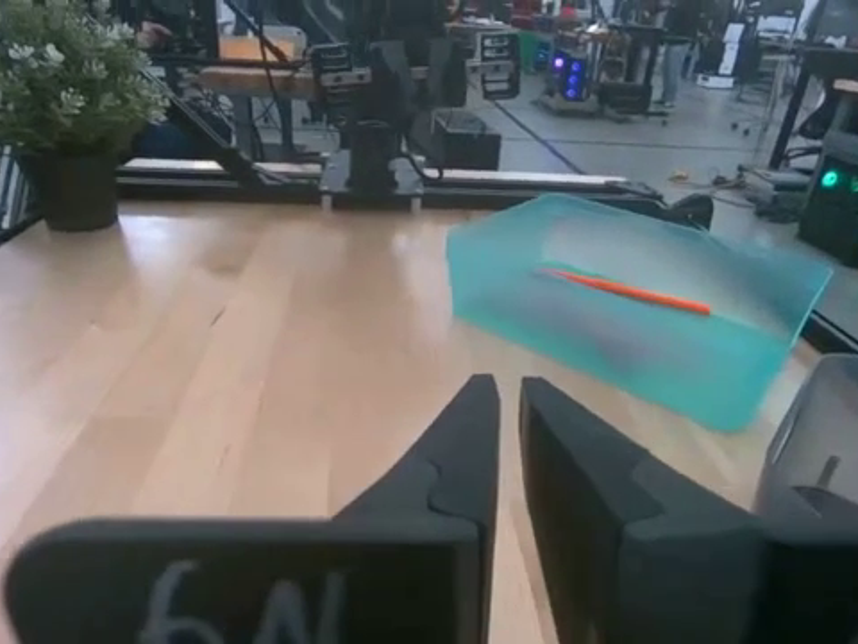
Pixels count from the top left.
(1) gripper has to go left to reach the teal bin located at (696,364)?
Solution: no
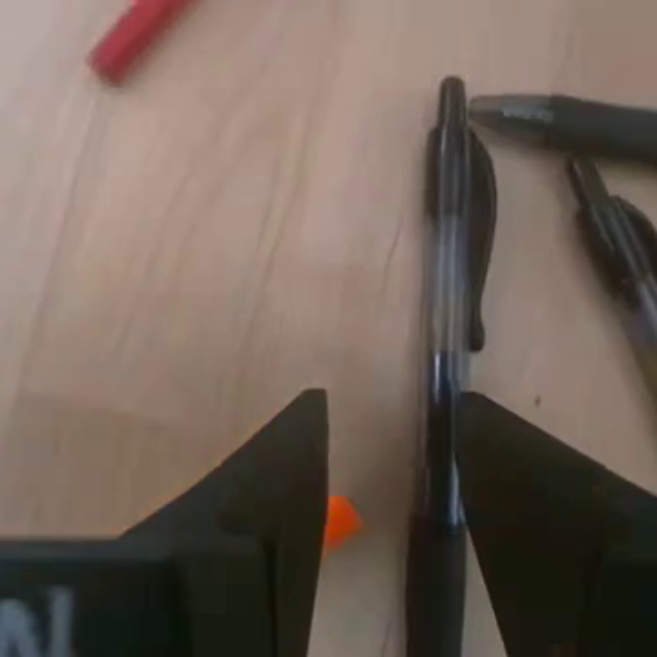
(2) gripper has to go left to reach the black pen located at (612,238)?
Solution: no
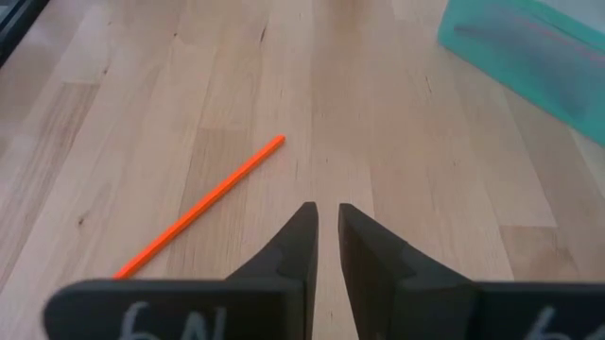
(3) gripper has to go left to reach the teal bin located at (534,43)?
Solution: no
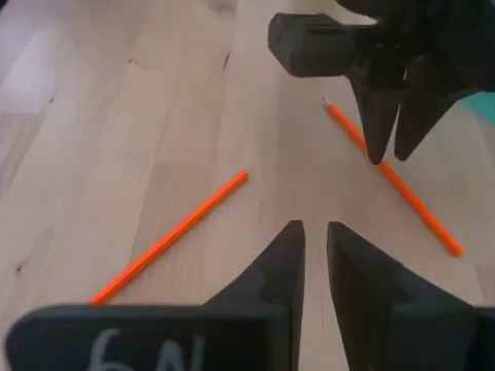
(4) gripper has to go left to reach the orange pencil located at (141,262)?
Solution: yes
